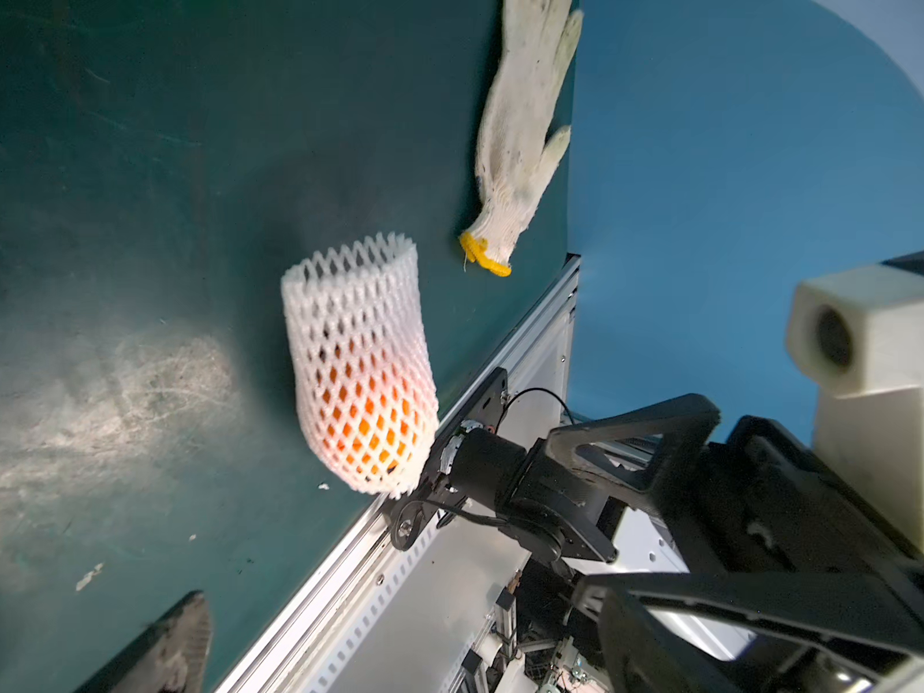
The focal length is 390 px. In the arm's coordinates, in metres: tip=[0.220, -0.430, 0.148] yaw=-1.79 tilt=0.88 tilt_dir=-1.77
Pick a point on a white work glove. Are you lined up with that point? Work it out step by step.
White work glove: pixel (541, 27)
Spot straight below the gripper: (172, 404)
Error right in the picture: about 0.288 m
Error up in the picture: about 0.174 m
Picture right, in the arm's axes = (cos(yaw), sin(yaw)) = (cos(-1.79), sin(-1.79)) = (-0.217, -0.976)
Picture up, in the arm's axes = (-sin(yaw), cos(yaw)) = (0.976, -0.217)
Move = error right * picture right + error up * picture up = 0.288 * (-0.217, -0.976) + 0.174 * (0.976, -0.217) = (0.107, -0.319) m
New position = tip + move = (0.220, -0.430) + (0.107, -0.319) = (0.327, -0.749) m
Distance to move = sqrt(0.107^2 + (-0.319)^2) = 0.336 m
Lined up (within 0.02 m)? 0.336 >= 0.02, so no
